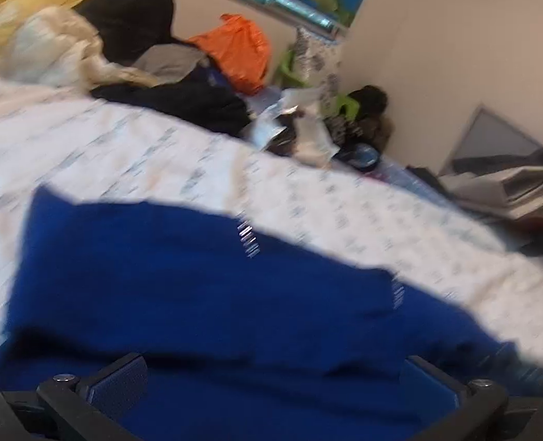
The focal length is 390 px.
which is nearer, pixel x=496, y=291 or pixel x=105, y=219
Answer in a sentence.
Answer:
Pixel x=105, y=219 is nearer.
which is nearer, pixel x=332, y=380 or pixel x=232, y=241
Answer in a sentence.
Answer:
Pixel x=332, y=380 is nearer.
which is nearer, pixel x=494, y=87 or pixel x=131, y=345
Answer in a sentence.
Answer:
Pixel x=131, y=345 is nearer.
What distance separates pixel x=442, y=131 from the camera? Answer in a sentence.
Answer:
It's 251.8 centimetres away.
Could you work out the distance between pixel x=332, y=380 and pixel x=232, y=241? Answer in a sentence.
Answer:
I get 15.7 centimetres.
